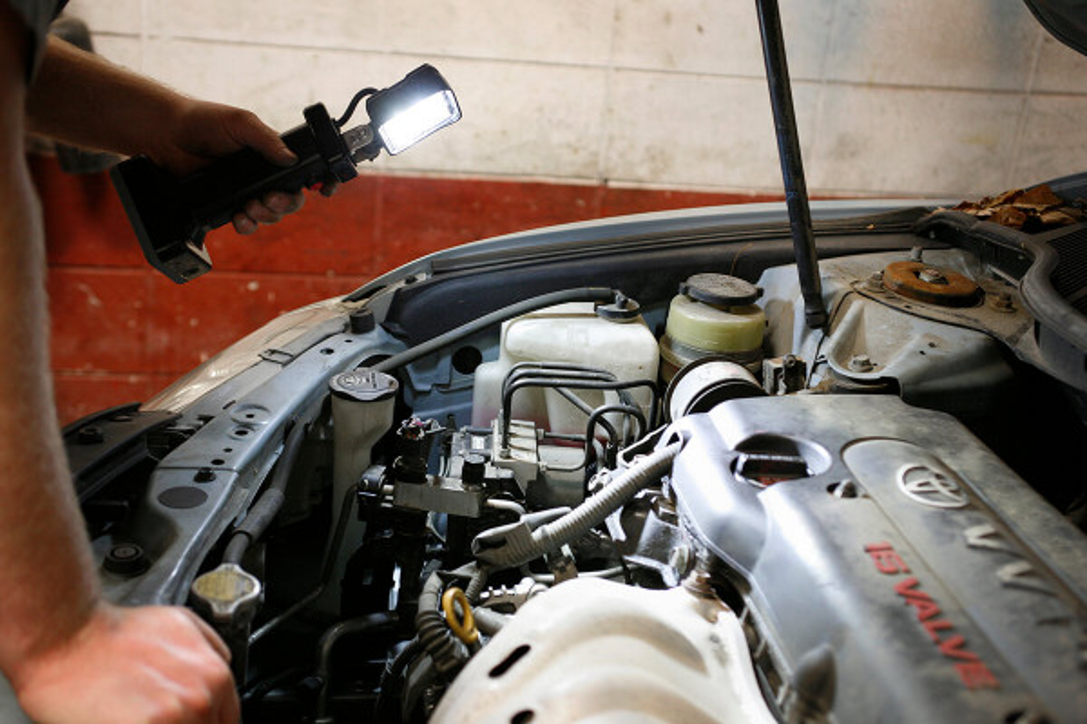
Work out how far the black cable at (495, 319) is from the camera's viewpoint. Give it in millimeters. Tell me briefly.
The black cable at (495, 319) sits 1163 millimeters from the camera.
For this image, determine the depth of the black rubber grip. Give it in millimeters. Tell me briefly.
Measured from the camera, the black rubber grip is 1020 millimeters away.
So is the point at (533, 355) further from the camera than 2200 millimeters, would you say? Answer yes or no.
no
